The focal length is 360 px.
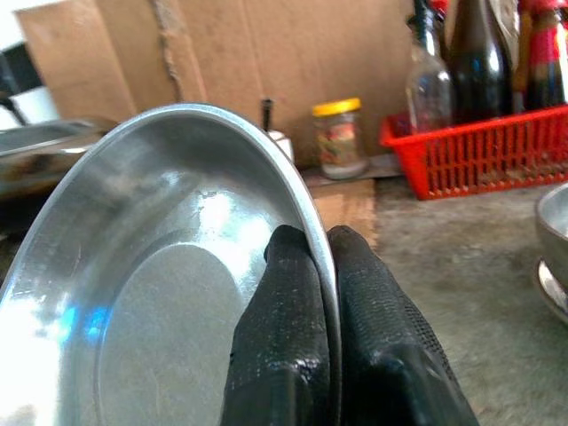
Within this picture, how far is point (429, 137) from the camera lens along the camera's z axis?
366 millimetres

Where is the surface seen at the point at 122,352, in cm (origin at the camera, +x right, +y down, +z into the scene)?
(-6.7, 6.0, 15.0)

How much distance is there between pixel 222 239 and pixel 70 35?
0.723 m

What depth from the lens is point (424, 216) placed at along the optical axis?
1.219 ft

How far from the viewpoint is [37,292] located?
0.533ft

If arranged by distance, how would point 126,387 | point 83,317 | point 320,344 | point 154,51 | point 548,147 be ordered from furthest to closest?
point 154,51
point 548,147
point 83,317
point 126,387
point 320,344

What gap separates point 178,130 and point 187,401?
0.316 feet

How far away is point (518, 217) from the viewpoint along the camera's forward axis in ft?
1.039

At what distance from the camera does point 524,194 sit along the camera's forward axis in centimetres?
35.7

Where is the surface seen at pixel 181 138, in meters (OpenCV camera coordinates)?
(-0.039, -0.027, 0.138)

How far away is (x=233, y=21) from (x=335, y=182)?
1.049 feet

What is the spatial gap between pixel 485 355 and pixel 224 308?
145 mm

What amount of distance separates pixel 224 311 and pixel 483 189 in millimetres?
356

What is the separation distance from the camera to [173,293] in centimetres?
14.4

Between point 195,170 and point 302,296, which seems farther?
point 195,170

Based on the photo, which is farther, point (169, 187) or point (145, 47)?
point (145, 47)

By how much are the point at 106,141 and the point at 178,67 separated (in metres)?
0.570

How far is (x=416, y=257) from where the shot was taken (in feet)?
0.981

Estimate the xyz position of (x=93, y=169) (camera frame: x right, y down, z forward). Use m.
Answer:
(-0.081, -0.016, 0.154)

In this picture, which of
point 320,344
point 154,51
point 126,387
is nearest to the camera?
point 320,344

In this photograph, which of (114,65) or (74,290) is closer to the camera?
(74,290)

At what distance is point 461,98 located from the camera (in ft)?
1.296

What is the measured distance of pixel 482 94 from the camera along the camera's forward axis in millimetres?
387
